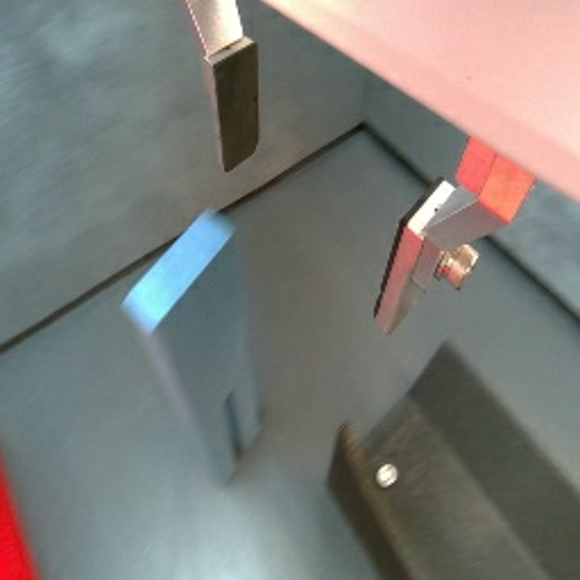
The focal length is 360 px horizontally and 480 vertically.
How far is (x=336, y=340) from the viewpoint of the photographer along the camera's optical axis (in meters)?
0.285

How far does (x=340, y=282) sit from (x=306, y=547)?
16.1 centimetres

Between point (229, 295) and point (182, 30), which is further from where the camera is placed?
point (182, 30)

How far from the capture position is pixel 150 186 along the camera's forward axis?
31.9cm

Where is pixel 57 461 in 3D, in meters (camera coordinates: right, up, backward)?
(-0.157, -0.088, -0.245)

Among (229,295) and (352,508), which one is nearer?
(229,295)

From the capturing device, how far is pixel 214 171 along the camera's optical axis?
0.342m

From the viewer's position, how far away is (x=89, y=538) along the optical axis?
0.223 metres

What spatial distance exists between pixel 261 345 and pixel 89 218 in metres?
0.168

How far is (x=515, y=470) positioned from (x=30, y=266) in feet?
1.197

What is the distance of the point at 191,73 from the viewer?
0.324 meters

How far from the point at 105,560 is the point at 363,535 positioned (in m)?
0.158

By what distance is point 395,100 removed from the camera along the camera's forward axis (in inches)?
15.20

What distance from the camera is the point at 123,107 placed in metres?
0.303

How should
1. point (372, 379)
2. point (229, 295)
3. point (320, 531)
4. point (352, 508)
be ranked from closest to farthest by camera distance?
point (229, 295) → point (352, 508) → point (320, 531) → point (372, 379)

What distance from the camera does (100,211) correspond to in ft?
0.992

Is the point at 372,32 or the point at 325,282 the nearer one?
the point at 372,32

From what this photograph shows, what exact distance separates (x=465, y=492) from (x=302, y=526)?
4.14 inches

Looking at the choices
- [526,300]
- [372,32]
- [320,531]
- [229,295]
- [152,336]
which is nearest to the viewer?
[372,32]

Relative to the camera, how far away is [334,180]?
0.374 meters

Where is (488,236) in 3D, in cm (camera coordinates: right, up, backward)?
(19.1, 3.9, -32.8)

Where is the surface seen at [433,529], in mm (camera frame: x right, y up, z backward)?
(92, -109, -215)

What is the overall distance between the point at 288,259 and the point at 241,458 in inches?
5.50
